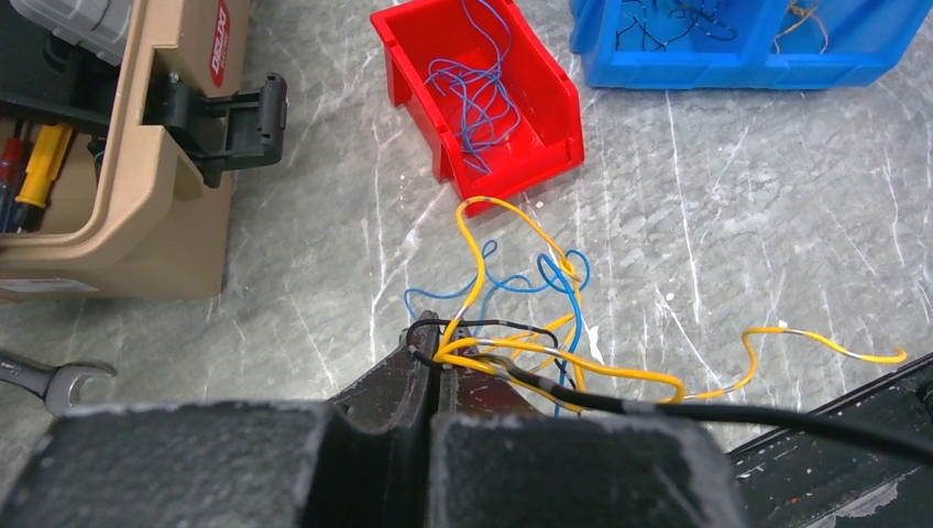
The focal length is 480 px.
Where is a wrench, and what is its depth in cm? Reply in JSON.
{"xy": [53, 382], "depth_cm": 34.8}
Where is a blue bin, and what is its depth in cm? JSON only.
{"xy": [733, 59], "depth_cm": 44.0}
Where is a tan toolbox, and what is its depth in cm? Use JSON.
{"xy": [128, 241], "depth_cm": 23.0}
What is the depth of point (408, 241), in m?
0.416
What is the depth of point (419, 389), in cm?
8.6
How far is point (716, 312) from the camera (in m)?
0.422
